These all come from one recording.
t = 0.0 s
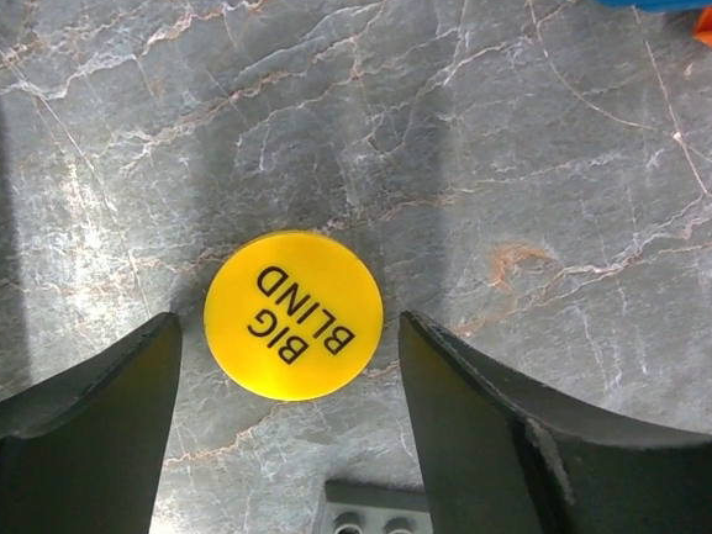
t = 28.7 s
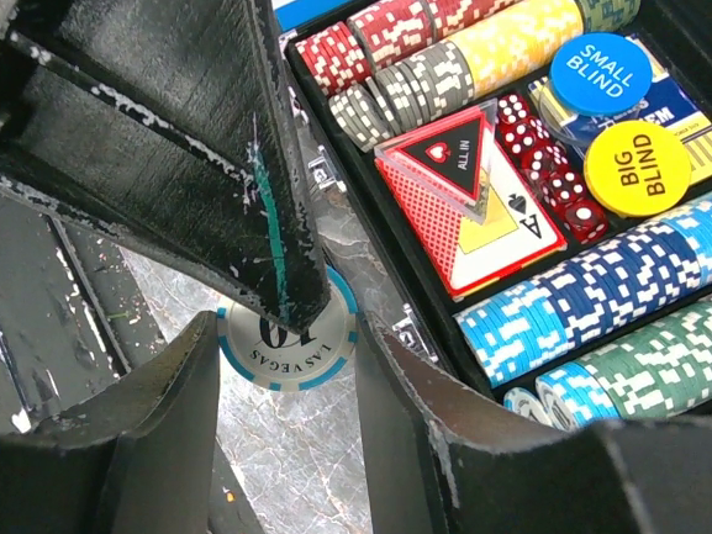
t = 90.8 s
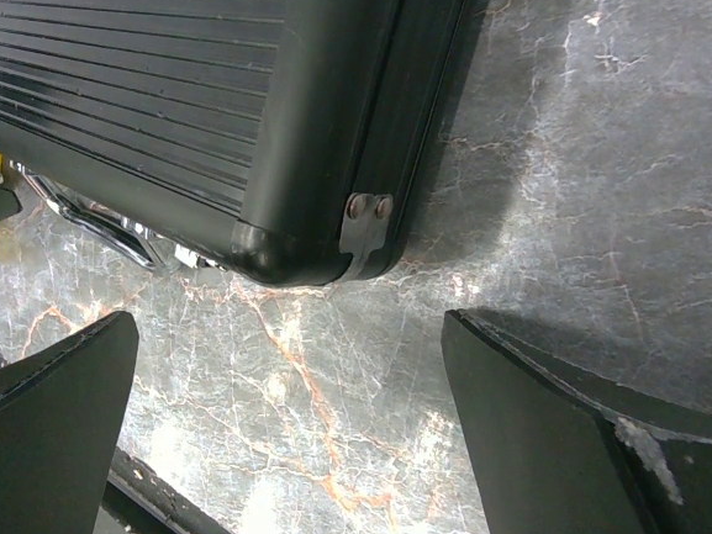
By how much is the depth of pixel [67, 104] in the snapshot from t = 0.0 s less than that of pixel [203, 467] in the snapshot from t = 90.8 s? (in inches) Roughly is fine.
4
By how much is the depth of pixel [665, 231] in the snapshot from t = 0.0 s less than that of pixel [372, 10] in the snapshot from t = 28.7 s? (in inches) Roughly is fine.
6
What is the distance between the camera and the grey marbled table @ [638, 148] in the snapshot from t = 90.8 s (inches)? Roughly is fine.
5
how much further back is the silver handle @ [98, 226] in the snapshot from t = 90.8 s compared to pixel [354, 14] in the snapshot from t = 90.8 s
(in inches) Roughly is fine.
5
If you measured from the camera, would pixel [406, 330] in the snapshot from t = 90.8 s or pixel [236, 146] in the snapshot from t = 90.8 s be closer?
pixel [236, 146] in the snapshot from t = 90.8 s
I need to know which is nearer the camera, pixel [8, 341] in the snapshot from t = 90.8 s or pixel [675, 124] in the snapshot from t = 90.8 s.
pixel [675, 124] in the snapshot from t = 90.8 s
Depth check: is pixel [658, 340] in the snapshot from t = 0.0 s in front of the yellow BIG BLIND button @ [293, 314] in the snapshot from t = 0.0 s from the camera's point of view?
no
